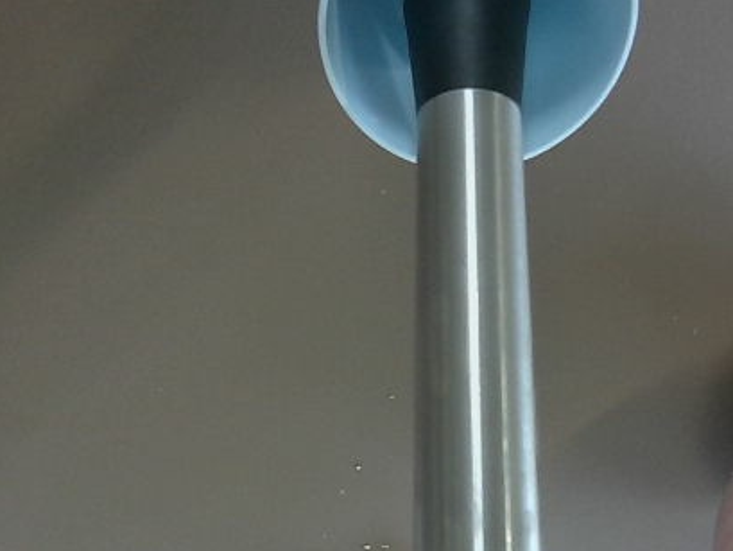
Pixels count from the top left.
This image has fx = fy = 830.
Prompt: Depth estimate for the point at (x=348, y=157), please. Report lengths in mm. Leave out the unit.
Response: 313

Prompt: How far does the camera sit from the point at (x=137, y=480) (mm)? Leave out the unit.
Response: 421

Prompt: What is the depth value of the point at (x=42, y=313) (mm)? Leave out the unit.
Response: 351

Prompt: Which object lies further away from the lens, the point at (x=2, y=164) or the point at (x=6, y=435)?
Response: point at (x=6, y=435)

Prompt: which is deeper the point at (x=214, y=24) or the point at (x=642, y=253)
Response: point at (x=642, y=253)

